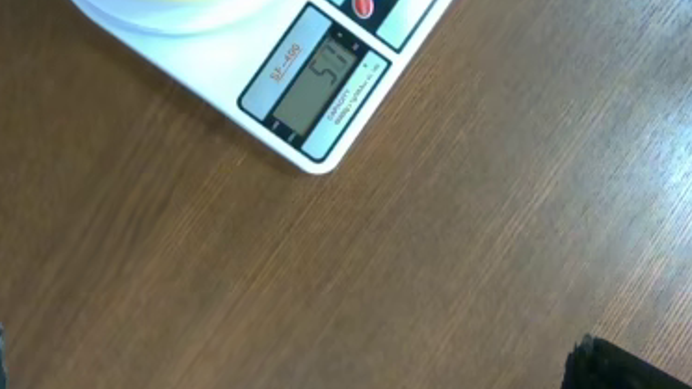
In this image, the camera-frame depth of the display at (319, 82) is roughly 31.9 cm.
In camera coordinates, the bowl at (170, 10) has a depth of 29.0 cm.
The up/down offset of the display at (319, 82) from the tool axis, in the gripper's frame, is 3.6 cm down.
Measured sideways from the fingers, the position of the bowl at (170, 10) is 5.9 cm left.
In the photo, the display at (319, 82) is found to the right of the gripper.
